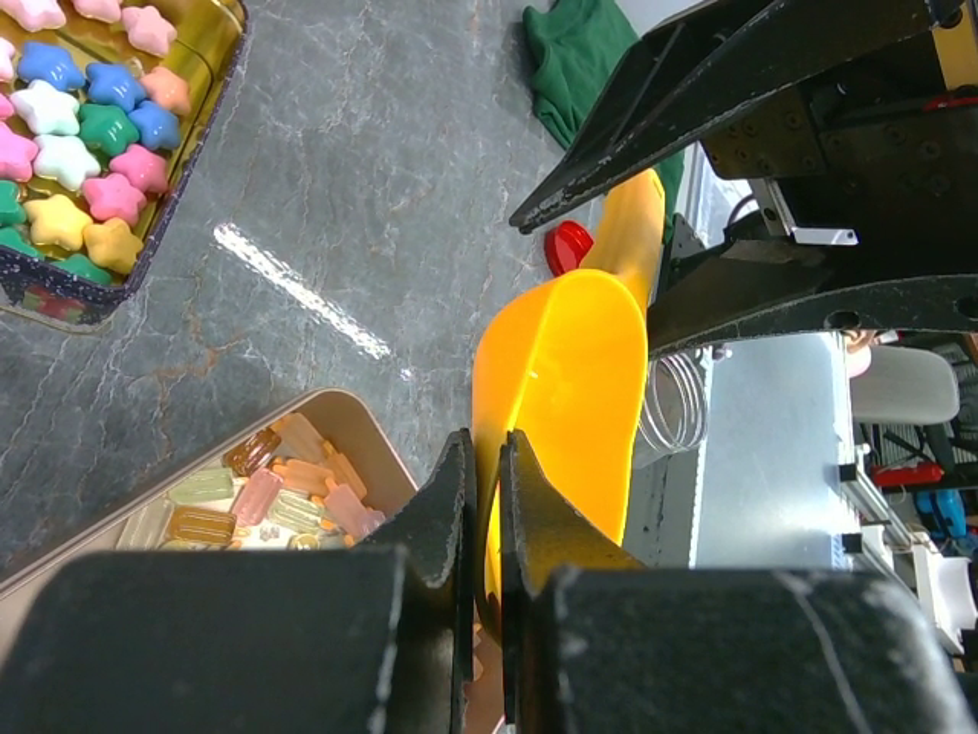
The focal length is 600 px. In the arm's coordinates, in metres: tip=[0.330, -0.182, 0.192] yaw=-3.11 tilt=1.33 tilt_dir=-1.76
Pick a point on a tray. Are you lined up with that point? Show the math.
Tray: at (38, 291)
Going straight down, the gripper lands at: (236, 514)
Gap right in the picture: about -0.094 m
Gap up in the picture: about 0.069 m
Picture right, in the arm's axes = (cos(yaw), sin(yaw)) = (cos(-3.11), sin(-3.11)) = (-1.000, -0.032)
Picture up, in the arm's axes = (-sin(yaw), cos(yaw)) = (0.032, -1.000)
Move = gap right * picture right + gap up * picture up = -0.094 * (-1.000, -0.032) + 0.069 * (0.032, -1.000) = (0.096, -0.066) m
Target = tip + move = (0.330, -0.182) + (0.096, -0.066) = (0.426, -0.248) m
Distance to move = sqrt(0.096^2 + (-0.066)^2) = 0.116 m
Lined up (within 0.02 m)? 0.116 >= 0.02, so no
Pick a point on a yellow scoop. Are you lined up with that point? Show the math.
Yellow scoop: at (561, 358)
Going straight down, the gripper lands at: (236, 514)
Gap right in the picture: about 0.045 m
Gap up in the picture: about 0.040 m
Picture right, in the arm's axes = (cos(yaw), sin(yaw)) = (cos(-3.11), sin(-3.11)) = (-1.000, -0.032)
Picture up, in the arm's axes = (-sin(yaw), cos(yaw)) = (0.032, -1.000)
Move = gap right * picture right + gap up * picture up = 0.045 * (-1.000, -0.032) + 0.040 * (0.032, -1.000) = (-0.044, -0.041) m
Target = tip + move = (0.330, -0.182) + (-0.044, -0.041) = (0.286, -0.223) m
Distance to move = sqrt((-0.044)^2 + (-0.041)^2) = 0.060 m
Lined up (within 0.02 m)? 0.060 >= 0.02, so no
